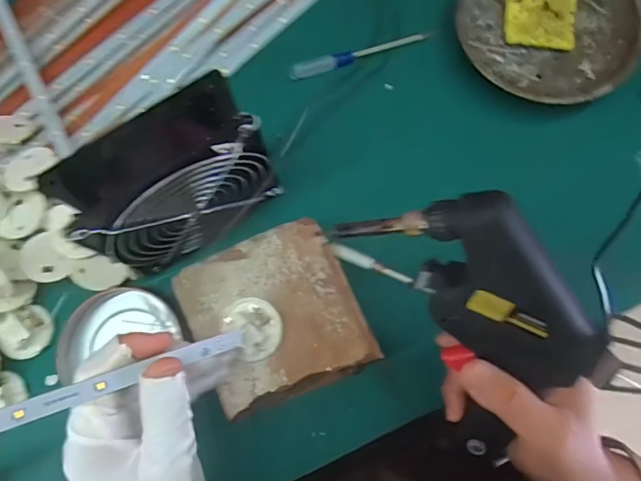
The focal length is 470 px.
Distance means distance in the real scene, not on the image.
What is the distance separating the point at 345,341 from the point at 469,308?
3.45 inches

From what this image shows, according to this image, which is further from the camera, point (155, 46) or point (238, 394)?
point (155, 46)

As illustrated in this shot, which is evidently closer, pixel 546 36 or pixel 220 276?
pixel 220 276

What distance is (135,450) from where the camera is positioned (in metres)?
0.227

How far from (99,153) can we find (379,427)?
0.844ft

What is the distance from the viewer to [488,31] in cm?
39.0

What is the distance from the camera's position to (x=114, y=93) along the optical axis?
0.371 meters

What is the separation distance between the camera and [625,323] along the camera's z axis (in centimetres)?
24.3

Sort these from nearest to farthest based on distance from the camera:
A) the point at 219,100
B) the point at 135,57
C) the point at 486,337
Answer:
the point at 486,337, the point at 219,100, the point at 135,57

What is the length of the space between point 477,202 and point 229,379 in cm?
18.4

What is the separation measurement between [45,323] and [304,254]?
0.208 meters

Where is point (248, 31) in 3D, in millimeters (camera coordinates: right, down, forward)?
(-60, -174, 389)

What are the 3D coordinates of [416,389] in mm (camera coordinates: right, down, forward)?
(68, 106, 332)

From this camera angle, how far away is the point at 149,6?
390 mm

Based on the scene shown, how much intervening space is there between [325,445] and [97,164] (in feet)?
0.780

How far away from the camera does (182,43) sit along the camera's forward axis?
37.9cm

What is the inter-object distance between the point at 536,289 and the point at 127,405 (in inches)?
8.40

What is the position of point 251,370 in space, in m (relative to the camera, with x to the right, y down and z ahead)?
(-0.043, 0.082, 0.295)

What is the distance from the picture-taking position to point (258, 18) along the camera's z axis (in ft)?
1.285

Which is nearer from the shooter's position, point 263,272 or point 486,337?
point 486,337

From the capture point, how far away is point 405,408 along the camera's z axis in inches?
13.16

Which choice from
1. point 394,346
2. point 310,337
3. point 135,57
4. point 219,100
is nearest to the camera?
point 219,100

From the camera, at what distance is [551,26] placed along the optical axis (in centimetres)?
38.6
